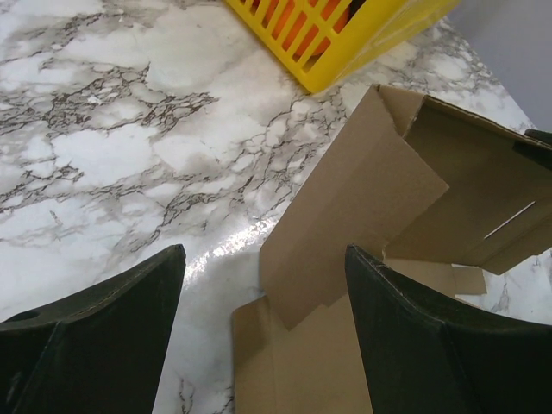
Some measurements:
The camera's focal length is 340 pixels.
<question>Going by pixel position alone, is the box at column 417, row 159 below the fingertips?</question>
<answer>no</answer>
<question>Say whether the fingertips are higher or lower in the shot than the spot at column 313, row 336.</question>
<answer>higher</answer>
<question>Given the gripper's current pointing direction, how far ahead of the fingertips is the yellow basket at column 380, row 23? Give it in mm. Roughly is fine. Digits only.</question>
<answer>180</answer>
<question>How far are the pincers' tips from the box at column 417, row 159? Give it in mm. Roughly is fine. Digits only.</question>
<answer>73</answer>
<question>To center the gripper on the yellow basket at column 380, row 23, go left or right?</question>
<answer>right</answer>
